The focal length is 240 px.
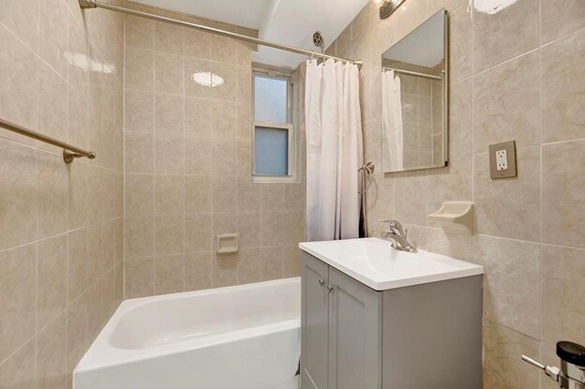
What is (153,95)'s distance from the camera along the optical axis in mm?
1844

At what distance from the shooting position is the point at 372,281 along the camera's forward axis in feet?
2.61

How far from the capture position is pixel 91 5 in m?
1.13

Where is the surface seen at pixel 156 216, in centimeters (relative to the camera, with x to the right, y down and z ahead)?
(-105, 17, 187)

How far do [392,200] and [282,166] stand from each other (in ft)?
3.95

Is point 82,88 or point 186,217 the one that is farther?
point 186,217

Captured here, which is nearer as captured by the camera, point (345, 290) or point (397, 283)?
point (397, 283)

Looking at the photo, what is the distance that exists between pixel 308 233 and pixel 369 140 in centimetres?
75

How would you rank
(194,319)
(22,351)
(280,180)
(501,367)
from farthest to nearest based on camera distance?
(280,180) > (194,319) > (501,367) > (22,351)

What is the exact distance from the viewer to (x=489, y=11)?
0.93m

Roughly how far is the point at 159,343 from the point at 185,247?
69 cm

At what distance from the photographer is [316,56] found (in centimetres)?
166

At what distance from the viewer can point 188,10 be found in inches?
75.7

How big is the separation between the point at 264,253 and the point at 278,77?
1702 millimetres

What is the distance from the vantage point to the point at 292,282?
2.20 m

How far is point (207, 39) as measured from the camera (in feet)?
6.47

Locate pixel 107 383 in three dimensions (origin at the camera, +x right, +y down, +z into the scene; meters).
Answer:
(-0.85, 0.87, 1.12)

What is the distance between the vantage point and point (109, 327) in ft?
4.73

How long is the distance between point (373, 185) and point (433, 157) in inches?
18.7

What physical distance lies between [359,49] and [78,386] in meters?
2.42

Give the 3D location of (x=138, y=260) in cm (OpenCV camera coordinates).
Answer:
(-116, 49, 183)

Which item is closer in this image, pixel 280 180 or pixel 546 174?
pixel 546 174

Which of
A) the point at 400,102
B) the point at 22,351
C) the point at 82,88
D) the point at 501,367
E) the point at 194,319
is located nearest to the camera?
the point at 22,351
